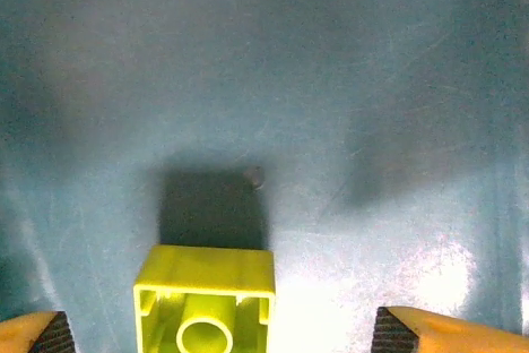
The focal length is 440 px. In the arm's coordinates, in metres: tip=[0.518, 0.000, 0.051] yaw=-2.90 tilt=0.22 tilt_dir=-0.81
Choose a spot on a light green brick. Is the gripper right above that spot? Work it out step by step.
Light green brick: pixel (204, 337)
Where the gripper would land: (227, 305)
Offset right in the image: about -0.007 m
Offset up in the image: about -0.013 m
Image right, in the arm's axes = (cos(yaw), sin(yaw)) = (cos(-2.90), sin(-2.90)) = (-0.971, -0.239)
Image up, in the arm's axes = (-sin(yaw), cos(yaw)) = (0.239, -0.971)
Move = offset right * image right + offset up * image up = -0.007 * (-0.971, -0.239) + (-0.013) * (0.239, -0.971) = (0.004, 0.014) m
Target = tip + move = (0.518, 0.000) + (0.004, 0.014) = (0.522, 0.014) m
Length of the move = sqrt(0.004^2 + 0.014^2) = 0.015 m
Lined up (within 0.02 m)? 0.015 < 0.02, so yes
